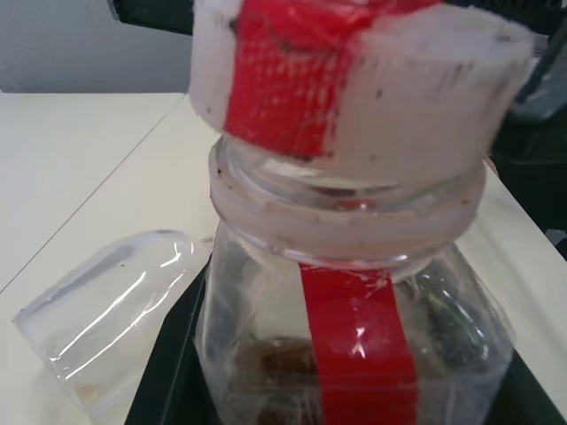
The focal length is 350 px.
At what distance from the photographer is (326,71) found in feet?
0.413

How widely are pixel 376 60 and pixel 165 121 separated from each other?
0.402 m

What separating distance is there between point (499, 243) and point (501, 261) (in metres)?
0.017

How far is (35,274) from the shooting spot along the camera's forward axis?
0.250 metres

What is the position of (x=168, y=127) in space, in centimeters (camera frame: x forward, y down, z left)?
(45.5, -11.6, 14.9)

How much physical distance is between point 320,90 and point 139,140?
14.01 inches

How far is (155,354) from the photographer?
64mm

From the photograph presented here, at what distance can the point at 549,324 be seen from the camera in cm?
20.2

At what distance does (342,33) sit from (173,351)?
10.9 centimetres

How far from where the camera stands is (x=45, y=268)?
254mm

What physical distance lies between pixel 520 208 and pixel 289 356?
11.51 inches

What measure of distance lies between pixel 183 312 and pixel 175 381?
16 millimetres

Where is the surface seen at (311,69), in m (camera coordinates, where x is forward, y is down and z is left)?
(0.125, -0.053, -0.010)

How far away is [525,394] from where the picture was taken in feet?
0.203

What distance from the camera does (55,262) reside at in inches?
10.19

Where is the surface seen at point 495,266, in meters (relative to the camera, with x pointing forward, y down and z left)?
(0.234, 0.035, -0.145)

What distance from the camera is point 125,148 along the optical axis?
0.413 m

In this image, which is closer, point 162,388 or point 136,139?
point 162,388

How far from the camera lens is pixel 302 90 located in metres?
0.132
